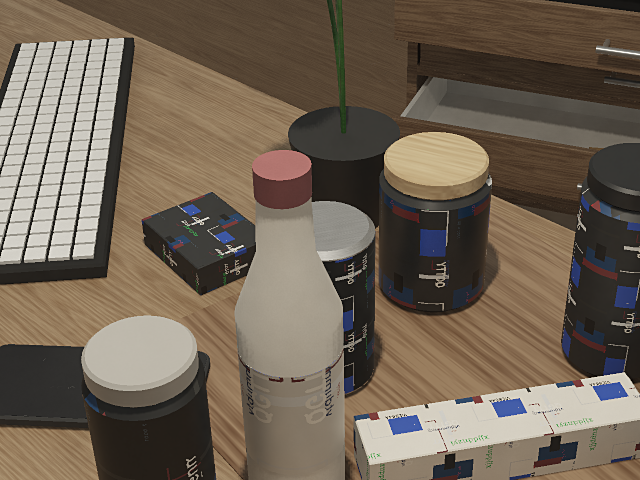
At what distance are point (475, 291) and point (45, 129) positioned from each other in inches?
17.99

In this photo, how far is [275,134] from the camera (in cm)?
105.8

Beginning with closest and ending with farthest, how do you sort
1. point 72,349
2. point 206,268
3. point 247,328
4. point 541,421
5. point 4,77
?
point 247,328, point 541,421, point 72,349, point 206,268, point 4,77

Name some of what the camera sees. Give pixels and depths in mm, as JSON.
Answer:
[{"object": "bottle", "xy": [290, 334], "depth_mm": 582}, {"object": "keyboard", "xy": [61, 157], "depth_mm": 997}]

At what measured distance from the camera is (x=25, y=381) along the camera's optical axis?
0.759 m

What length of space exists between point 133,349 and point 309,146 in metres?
0.337

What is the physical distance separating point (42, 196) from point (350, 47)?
1.865m

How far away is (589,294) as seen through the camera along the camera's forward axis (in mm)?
726

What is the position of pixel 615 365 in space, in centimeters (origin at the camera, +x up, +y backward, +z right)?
(-8.5, -74.4, 20.0)

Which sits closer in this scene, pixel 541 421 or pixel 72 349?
pixel 541 421

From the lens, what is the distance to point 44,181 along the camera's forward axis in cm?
96.3

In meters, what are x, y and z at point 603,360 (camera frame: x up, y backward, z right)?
(-0.082, -0.745, 0.192)

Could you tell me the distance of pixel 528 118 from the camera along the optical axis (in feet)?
6.268

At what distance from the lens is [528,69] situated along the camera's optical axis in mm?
1765

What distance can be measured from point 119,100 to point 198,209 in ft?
0.799

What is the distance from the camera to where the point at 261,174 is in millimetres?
548

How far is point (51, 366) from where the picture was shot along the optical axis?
0.771 meters

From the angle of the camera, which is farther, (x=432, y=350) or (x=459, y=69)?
(x=459, y=69)
